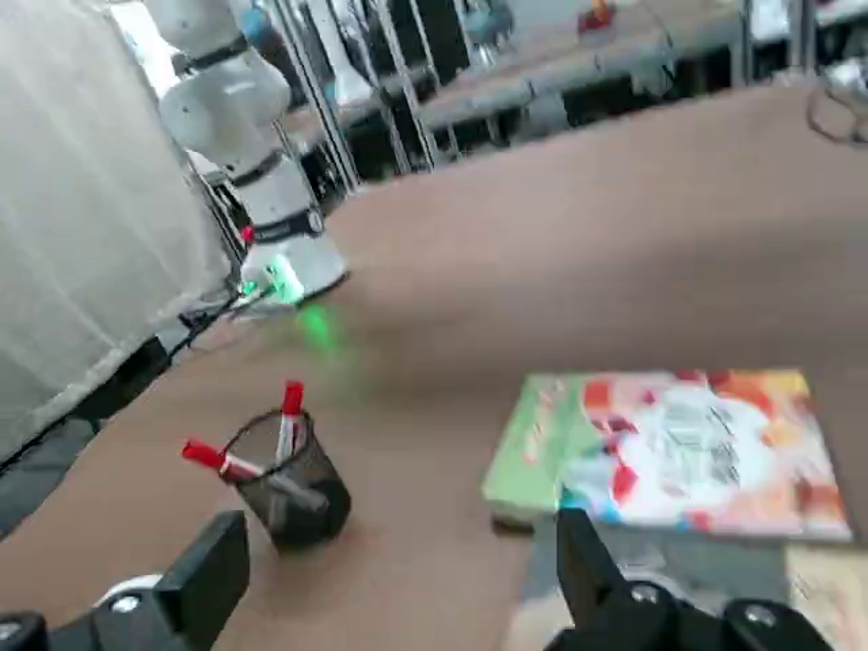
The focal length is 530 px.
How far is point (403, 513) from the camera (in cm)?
46.0
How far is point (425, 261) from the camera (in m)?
0.893
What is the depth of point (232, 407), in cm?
70.3
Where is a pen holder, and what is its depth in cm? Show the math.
Position in the image: (308, 492)
Endpoints: (256, 418), (316, 541)
Apparent size = sqrt((316 - 256)**2 + (541 - 418)**2) = 137 px
Actual size ~ 12.3 cm
Distance = focal length * actual size / apparent size = 530 * 12.3 / 137 = 47.6 cm
